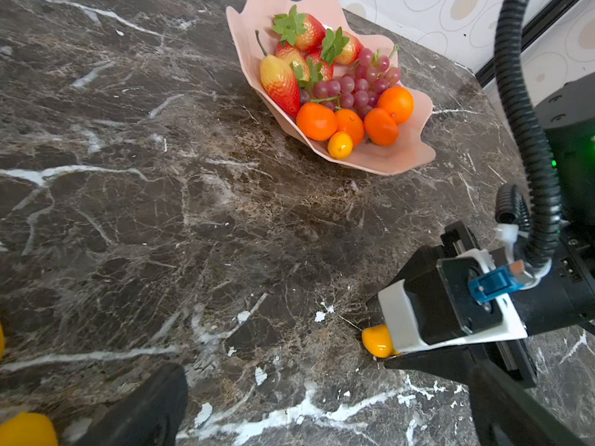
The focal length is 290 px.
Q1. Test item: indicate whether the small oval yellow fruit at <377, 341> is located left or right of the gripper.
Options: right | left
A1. right

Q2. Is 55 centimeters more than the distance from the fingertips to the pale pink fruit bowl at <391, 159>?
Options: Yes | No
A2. Yes

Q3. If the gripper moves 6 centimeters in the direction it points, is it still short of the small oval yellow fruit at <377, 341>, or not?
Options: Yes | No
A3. Yes

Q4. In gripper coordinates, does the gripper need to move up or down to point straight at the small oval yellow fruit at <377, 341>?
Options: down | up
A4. down

